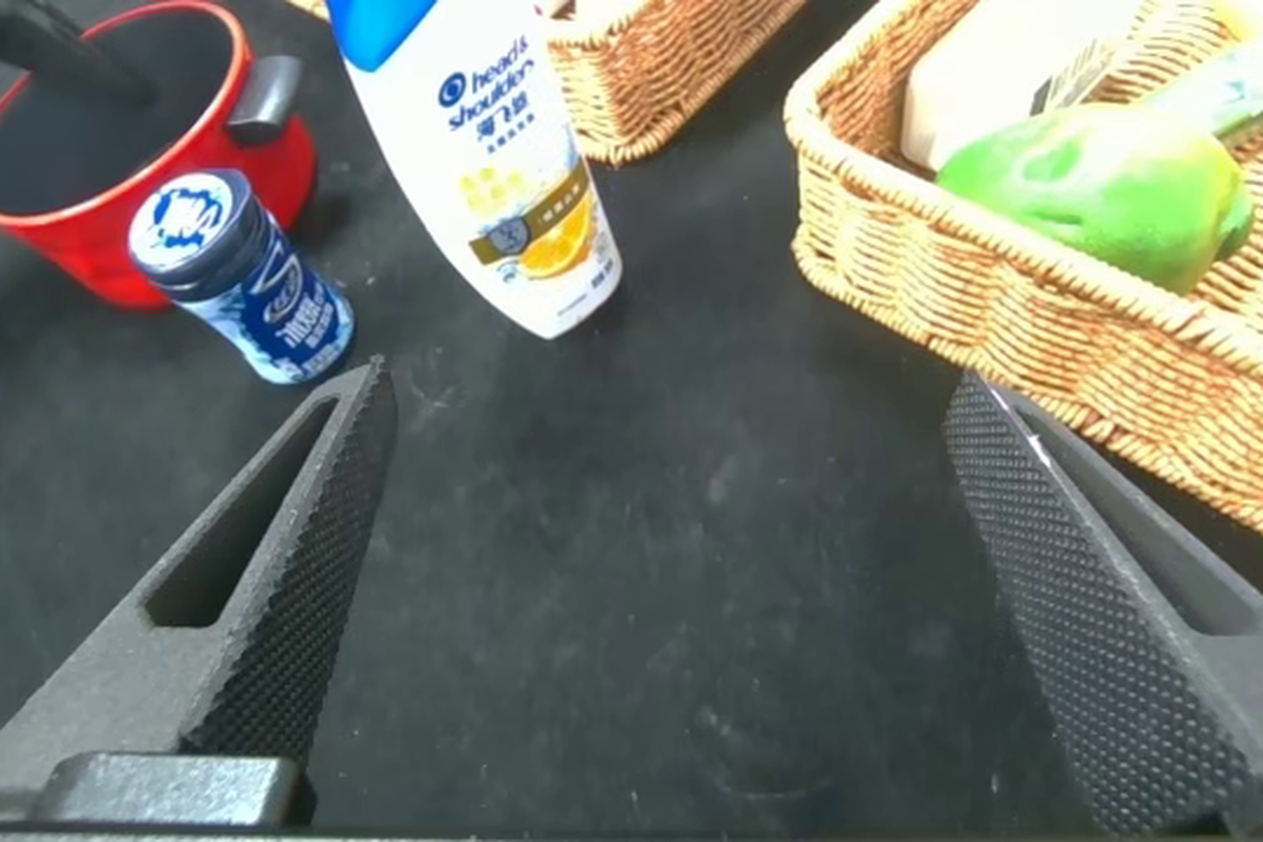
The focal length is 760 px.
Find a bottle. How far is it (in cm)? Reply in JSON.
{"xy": [445, 57], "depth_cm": 20.3}
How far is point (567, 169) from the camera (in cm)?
25.1
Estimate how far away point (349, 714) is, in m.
0.255
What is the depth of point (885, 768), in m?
0.210
